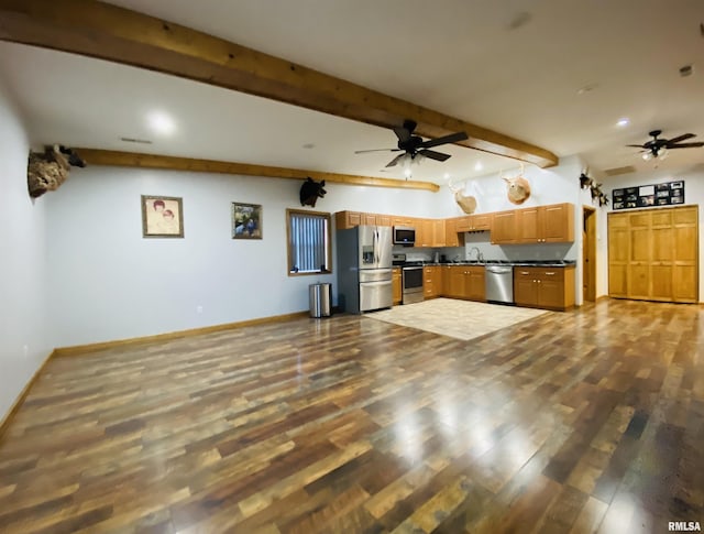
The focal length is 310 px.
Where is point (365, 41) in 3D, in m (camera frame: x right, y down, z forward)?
(0.11, -1.84, 2.55)

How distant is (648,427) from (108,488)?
3.40 meters

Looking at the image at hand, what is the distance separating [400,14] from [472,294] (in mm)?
6327

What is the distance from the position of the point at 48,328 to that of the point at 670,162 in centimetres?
1117

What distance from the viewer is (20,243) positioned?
3033 millimetres

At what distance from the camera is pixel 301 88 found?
9.37 ft

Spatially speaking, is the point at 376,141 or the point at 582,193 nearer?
the point at 376,141

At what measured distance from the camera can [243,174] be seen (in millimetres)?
5609

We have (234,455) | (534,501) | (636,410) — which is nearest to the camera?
(534,501)

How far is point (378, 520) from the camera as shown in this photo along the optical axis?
4.71 ft

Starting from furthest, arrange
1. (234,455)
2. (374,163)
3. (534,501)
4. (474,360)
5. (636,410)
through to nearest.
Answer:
1. (374,163)
2. (474,360)
3. (636,410)
4. (234,455)
5. (534,501)

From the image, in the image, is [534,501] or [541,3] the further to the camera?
[541,3]

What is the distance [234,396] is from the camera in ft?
9.15

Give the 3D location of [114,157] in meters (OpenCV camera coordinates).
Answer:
(-3.38, -1.55, 4.45)

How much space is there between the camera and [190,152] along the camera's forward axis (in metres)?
4.74

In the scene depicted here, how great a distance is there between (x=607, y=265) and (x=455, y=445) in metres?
8.13

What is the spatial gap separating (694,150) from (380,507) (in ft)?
26.4

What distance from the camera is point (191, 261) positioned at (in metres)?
5.20

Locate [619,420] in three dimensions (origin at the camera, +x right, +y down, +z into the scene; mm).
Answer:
(1917, 1095, 2230)

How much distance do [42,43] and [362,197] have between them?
576 cm

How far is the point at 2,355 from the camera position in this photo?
245 cm

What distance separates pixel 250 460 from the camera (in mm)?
1907

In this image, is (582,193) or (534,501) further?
(582,193)
